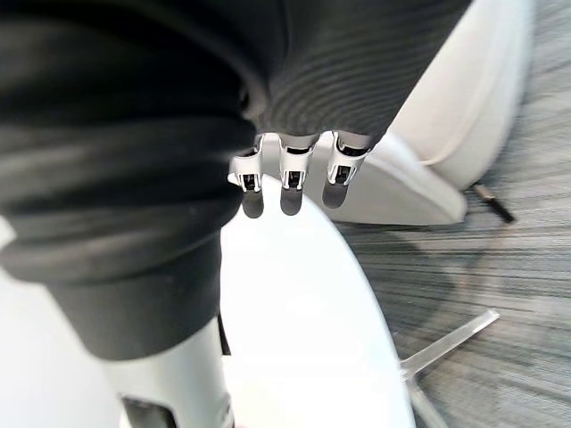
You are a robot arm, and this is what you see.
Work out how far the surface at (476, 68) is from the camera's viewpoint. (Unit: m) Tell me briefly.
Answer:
Depth: 0.325 m.
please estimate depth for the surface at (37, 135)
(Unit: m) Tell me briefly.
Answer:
Around 0.039 m.
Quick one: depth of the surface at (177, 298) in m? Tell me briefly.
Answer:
Looks like 0.062 m.
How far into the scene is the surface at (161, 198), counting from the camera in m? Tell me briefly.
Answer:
Maybe 0.051 m.
